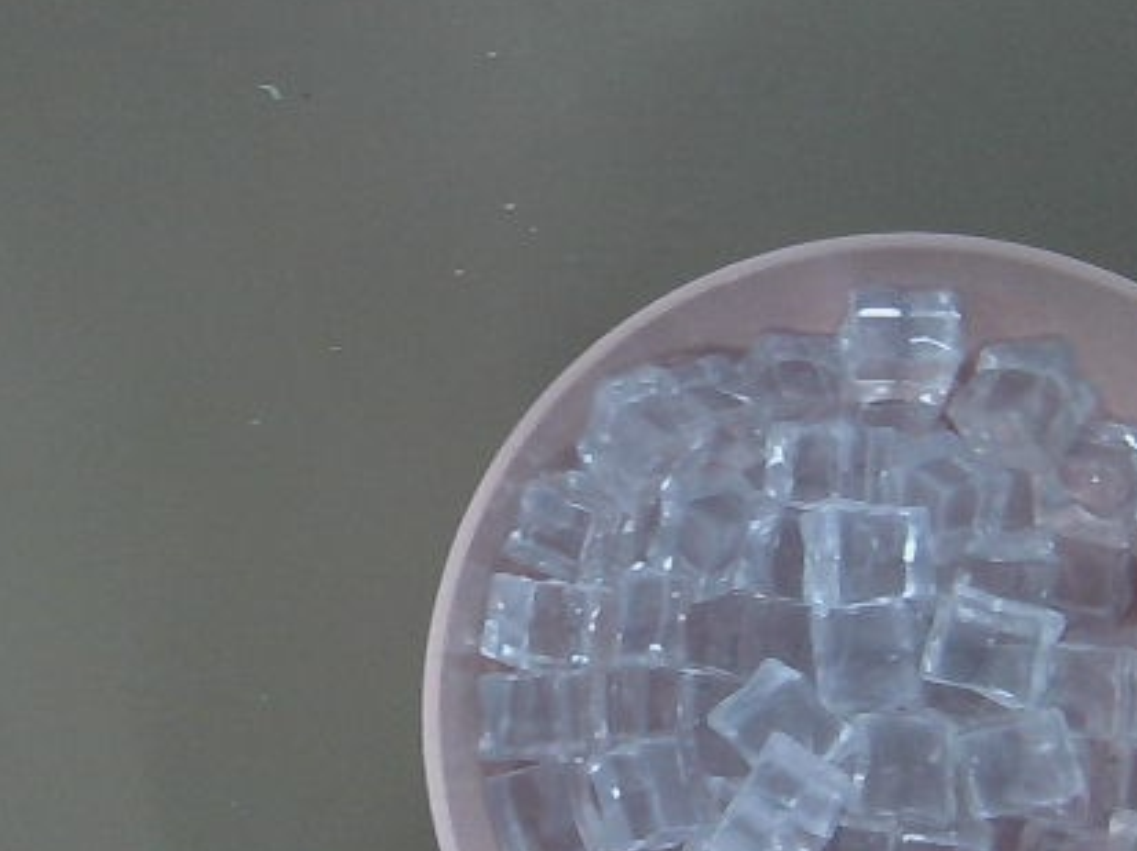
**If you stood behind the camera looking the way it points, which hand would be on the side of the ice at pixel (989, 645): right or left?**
Right.

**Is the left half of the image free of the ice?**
Yes.

